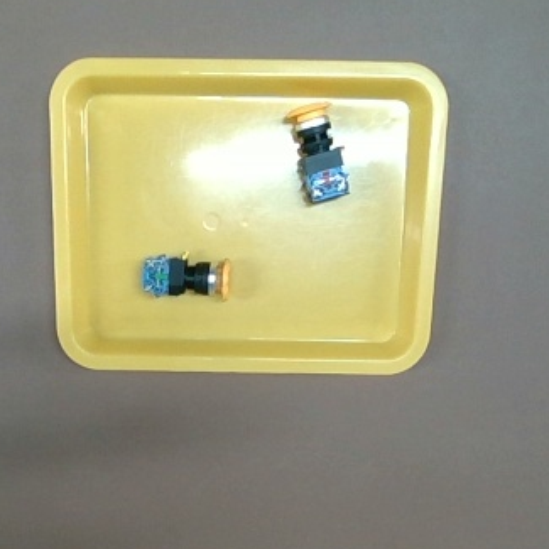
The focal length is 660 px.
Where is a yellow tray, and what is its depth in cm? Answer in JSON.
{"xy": [173, 152], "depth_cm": 57.4}
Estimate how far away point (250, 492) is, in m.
0.64
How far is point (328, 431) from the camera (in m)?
0.62
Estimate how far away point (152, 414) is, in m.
0.62
